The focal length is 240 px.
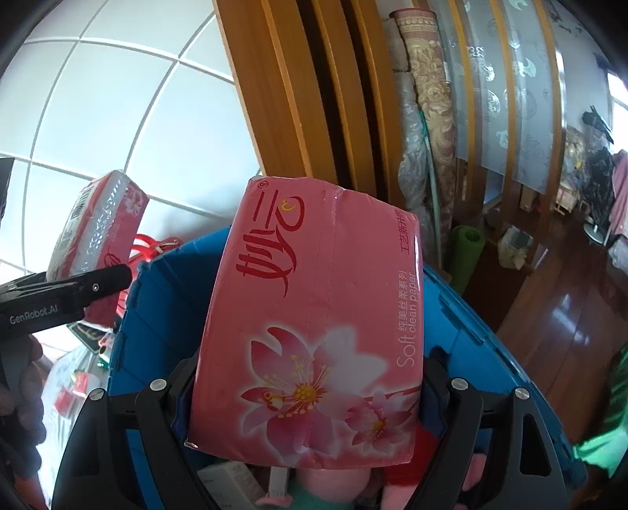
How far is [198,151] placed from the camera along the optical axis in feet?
2.029

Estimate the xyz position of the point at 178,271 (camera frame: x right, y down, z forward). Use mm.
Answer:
(-260, 7, 430)

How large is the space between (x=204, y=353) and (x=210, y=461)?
351mm

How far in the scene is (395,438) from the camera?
0.222 feet

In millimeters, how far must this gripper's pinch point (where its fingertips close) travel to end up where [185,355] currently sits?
361

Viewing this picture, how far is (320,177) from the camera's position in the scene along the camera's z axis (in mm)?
682

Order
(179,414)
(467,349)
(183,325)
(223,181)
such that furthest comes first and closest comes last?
(223,181), (183,325), (467,349), (179,414)

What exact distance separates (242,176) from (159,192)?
0.910 ft

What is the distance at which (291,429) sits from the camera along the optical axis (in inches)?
2.60

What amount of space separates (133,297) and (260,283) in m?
0.358

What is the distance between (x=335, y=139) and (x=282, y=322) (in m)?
0.726

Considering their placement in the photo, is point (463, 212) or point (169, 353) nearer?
point (169, 353)

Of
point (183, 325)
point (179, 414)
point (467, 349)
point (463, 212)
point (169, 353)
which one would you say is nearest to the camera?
point (179, 414)

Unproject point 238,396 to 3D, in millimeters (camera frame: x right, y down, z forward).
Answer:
(-23, 42, 68)

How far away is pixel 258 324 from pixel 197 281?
1.411 feet

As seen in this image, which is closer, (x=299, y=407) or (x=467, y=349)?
(x=299, y=407)

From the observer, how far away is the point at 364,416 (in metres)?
0.070

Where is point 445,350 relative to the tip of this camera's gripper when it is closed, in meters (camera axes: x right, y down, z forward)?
(0.136, 0.046, 0.076)

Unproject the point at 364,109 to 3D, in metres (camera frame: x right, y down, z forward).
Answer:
(0.170, -0.486, 0.612)

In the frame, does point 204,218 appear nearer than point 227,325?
No

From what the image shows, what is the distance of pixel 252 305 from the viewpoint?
78 millimetres

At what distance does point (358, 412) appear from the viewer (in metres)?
0.070

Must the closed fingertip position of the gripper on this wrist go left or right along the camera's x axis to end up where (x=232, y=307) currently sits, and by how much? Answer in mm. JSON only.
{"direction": "left", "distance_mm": 27}

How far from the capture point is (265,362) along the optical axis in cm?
7.2

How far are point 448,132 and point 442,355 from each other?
3.031 ft

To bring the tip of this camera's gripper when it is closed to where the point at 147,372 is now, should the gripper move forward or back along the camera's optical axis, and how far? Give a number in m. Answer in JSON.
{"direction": "forward", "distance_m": 0.134}

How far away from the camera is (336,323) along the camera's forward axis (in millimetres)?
79
